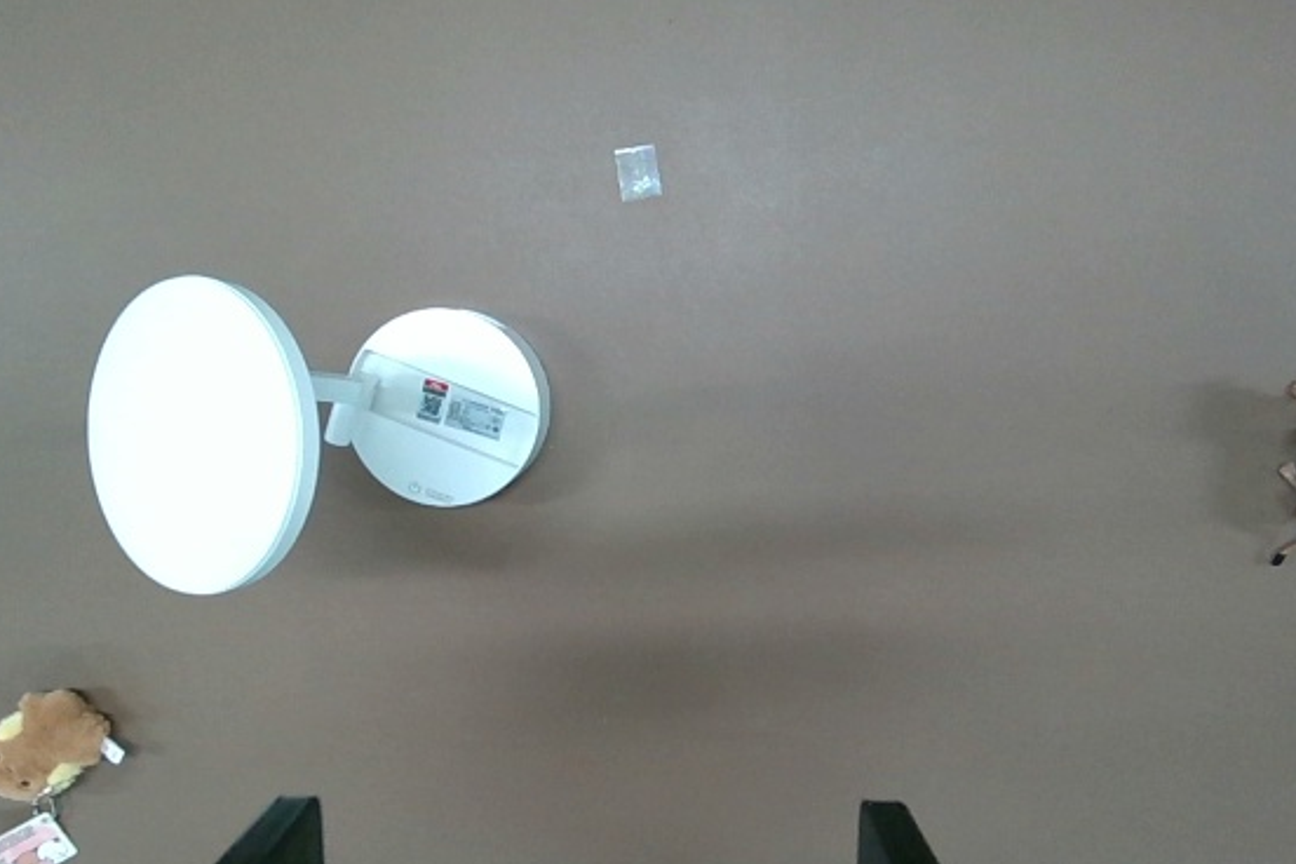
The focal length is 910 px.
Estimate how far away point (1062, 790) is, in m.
0.58
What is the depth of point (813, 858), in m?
0.60
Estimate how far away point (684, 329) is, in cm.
54.9
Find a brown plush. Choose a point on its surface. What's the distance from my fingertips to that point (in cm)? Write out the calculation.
Where the fingertips would meet: at (593, 821), depth ≈ 16.4 cm
Brown plush: at (41, 745), depth ≈ 58.9 cm
Ahead = object depth - fingertip depth = 58.9 - 16.4 = 42.5 cm
Right of the fingertips ≈ -38.8 cm
Down from the fingertips ≈ 11.3 cm
Straight-line distance = sqrt(ahead^2 + right^2 + down^2) = sqrt(42.5^2 + (-38.8)^2 + 11.3^2) = 58.6 cm
